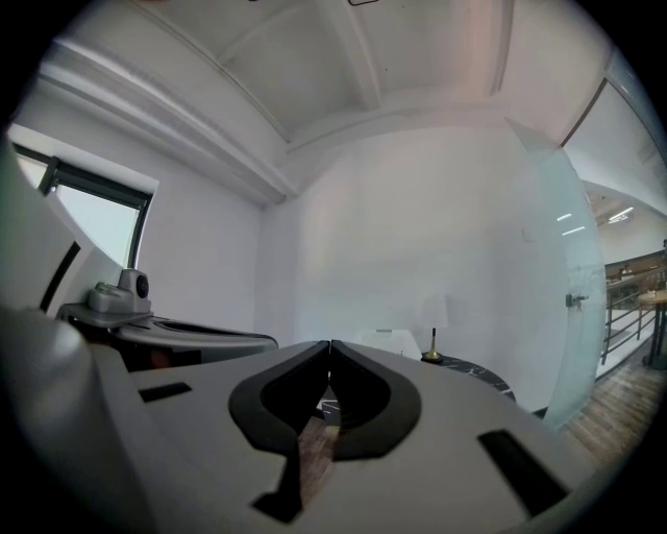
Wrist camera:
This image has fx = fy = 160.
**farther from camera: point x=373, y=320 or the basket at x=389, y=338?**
Point x=373, y=320.

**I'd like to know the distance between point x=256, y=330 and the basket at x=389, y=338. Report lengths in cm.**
129cm.

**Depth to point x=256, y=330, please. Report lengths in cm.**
141cm.

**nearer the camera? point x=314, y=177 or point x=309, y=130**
Point x=314, y=177.

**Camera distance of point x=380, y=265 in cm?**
104cm.

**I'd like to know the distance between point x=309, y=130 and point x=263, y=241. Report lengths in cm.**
159cm.

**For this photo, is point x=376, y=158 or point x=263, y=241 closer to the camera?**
Point x=376, y=158.

